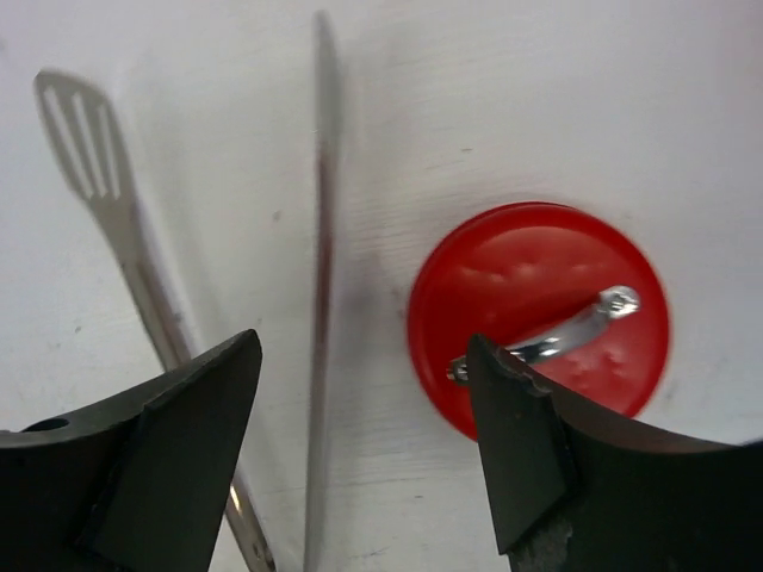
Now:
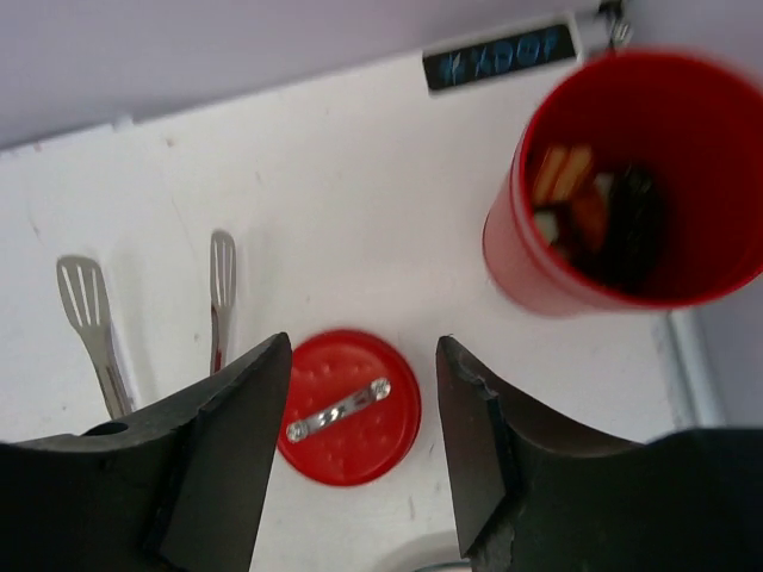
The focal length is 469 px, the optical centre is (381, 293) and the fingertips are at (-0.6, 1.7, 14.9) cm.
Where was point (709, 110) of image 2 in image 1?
out of view
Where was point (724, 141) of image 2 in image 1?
out of view
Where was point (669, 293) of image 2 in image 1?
out of view
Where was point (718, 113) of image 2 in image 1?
out of view
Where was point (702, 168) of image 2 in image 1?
out of view
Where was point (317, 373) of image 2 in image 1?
[507, 272]
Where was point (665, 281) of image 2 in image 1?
out of view
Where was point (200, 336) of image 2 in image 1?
[284, 215]
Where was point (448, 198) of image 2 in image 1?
out of view
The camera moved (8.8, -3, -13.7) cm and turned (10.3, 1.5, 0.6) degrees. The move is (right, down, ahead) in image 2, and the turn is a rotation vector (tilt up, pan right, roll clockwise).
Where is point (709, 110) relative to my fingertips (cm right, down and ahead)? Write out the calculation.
In image 1: out of view, so can't triangulate
Depth ≈ 20.2 cm
Right of the camera ≈ 14.4 cm
Down from the camera ≈ -8.0 cm
Offset = (right, down, depth) - fingertips = (14.4, -8.0, 20.2) - (-0.6, 1.7, 14.9) = (15.0, -9.7, 5.3) cm
Would the fingertips close on that exact spot? no
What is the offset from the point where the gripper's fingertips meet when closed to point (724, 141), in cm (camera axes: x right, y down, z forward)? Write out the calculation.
In image 1: out of view, so can't triangulate
Depth ≈ 20.7 cm
Right of the camera ≈ 15.4 cm
Down from the camera ≈ -6.8 cm
Offset = (right, down, depth) - fingertips = (15.4, -6.8, 20.7) - (-0.6, 1.7, 14.9) = (16.0, -8.5, 5.8) cm
Would the fingertips close on that exact spot? no
